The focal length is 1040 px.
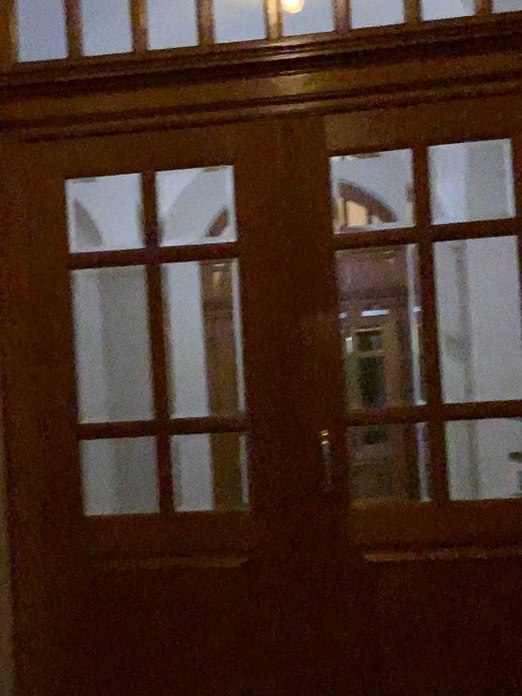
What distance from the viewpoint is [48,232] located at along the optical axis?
13.6 feet

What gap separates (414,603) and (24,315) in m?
1.90

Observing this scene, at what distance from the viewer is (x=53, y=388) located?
411 centimetres

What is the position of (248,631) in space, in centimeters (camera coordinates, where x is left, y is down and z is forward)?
(5, 111, 402)

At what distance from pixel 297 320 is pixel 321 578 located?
3.31 ft

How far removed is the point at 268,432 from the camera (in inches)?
160

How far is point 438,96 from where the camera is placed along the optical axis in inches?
162

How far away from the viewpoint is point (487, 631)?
13.1ft

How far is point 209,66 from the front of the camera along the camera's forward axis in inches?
163

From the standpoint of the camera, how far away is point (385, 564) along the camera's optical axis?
403 cm

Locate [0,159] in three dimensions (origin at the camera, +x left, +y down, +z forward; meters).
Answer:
(1.05, -0.76, 4.14)

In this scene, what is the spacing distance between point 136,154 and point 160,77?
0.32 meters

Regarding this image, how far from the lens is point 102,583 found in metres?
4.06

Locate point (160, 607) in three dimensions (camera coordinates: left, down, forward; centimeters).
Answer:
(39, 103, 404)

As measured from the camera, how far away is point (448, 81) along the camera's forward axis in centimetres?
410
